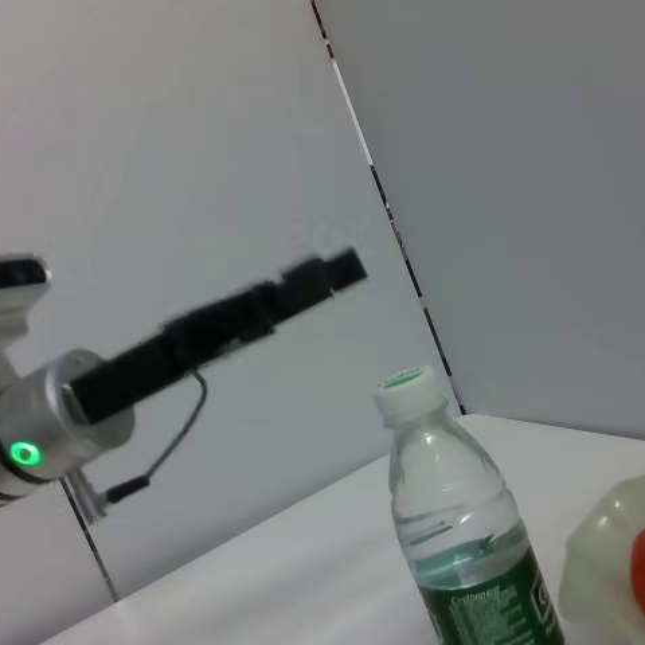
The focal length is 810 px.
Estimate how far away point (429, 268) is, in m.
0.847
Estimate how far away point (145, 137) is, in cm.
77.4
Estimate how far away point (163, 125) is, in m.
0.780
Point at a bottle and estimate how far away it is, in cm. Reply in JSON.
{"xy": [458, 524], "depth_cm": 37.7}
